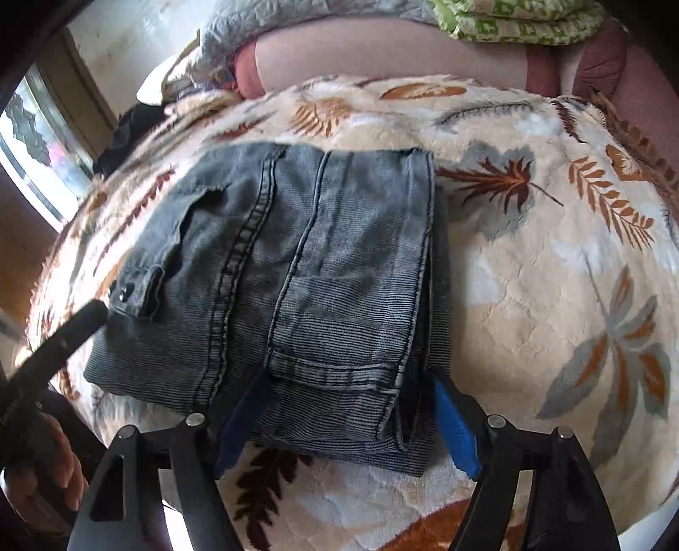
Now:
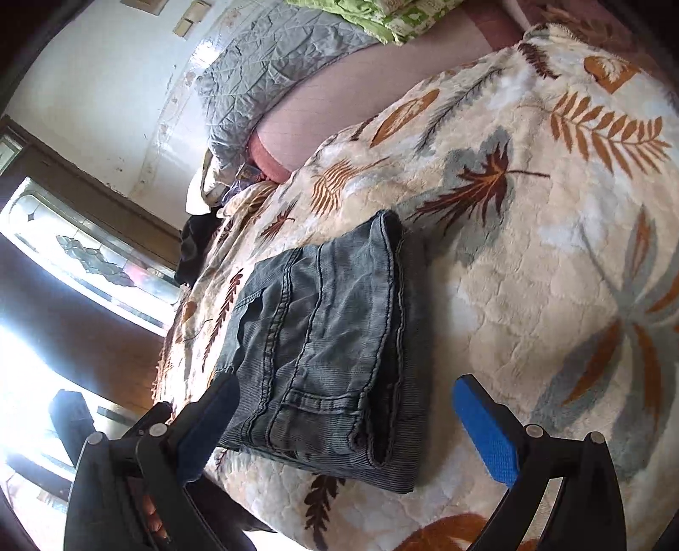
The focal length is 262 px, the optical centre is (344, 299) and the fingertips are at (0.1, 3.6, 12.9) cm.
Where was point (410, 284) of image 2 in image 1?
[441, 236]
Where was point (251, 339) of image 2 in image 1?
[201, 239]
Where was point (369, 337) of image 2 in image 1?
[394, 291]
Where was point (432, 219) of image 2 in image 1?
[452, 185]
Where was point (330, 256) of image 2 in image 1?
[344, 163]
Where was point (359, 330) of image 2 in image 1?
[376, 276]
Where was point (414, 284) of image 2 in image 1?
[444, 237]
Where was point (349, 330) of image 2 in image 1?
[362, 273]
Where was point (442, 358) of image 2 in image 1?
[460, 325]
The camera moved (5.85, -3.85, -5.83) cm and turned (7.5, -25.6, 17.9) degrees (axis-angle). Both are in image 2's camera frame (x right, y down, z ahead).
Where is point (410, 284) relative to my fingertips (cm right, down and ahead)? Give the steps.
Same point in image 1: (441, 236)
Lens distortion: small
Corrected for the turn = (441, 236) rotated by (-7.5, 25.6, -17.9) degrees = (574, 203)
Shift in x = 574 − 410 = 164 px
Pixels from centre = 574 − 344 = 230 px
Depth = (focal length × move right − pixels from centre × move ahead) ÷ shift = (262 × 5.85 − 230 × (-5.83)) ÷ 164 = (1532.7 − (-1340.9)) ÷ 164 = 2873.6 ÷ 164 = 17.5 cm
Right of the camera = (x − centre x) × depth ÷ focal length = (410 − 344) × 17.5 ÷ 262 = 4.4 cm
Down from the camera = (y − centre y) × depth ÷ focal length = (284 − 299) × 17.5 ÷ 262 = -1.0 cm
From the fingertips = (right, down, depth) − fingertips = (4.4, -1.0, 17.5) − (0.1, 3.6, 12.9) = (4.3, -4.6, 4.6) cm
If I closed now, would that point be between the fingertips? no
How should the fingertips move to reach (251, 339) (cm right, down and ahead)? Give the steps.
Same point in image 1: (201, 239)
Lens distortion: too large to triangulate
Depth ≈ 22.6 cm
Right of the camera ≈ -8.4 cm
Down from the camera ≈ 3.7 cm
From the fingertips = (right, down, depth) − fingertips = (-8.4, 3.7, 22.6) − (0.1, 3.6, 12.9) = (-8.5, 0.1, 9.7) cm
If I closed now, would that point be between the fingertips? no
